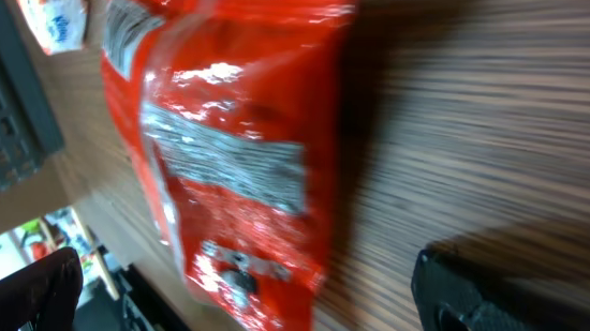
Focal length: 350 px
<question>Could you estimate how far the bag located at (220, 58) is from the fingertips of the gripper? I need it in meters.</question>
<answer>0.056</answer>
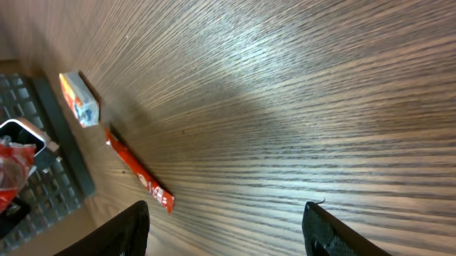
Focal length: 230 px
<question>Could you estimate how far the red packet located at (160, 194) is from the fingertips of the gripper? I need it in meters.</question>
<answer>0.211</answer>
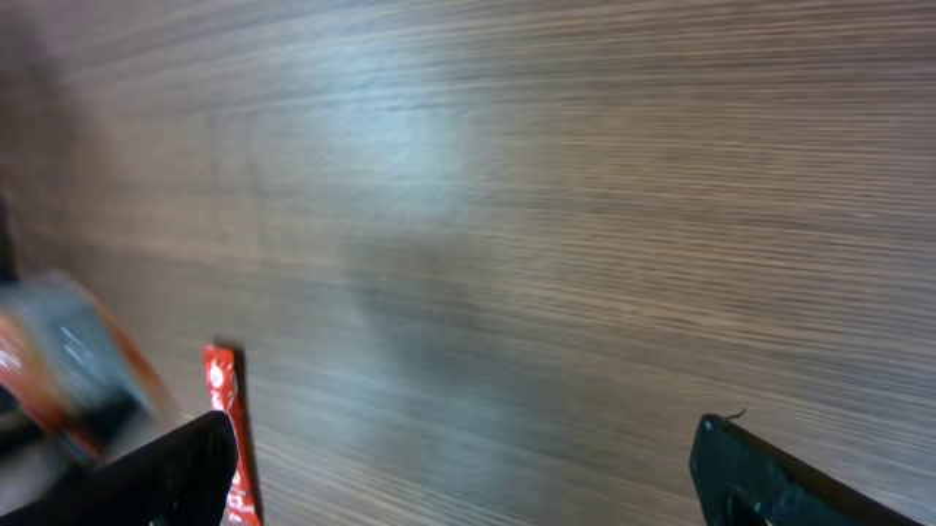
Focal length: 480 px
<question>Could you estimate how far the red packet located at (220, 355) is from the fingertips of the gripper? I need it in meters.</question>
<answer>0.305</answer>
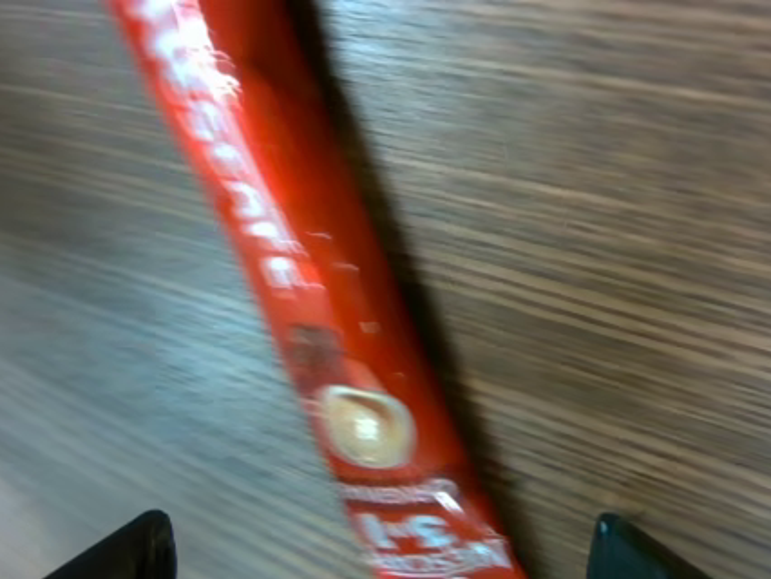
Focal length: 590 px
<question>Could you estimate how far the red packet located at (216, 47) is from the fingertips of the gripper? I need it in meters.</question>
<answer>0.078</answer>
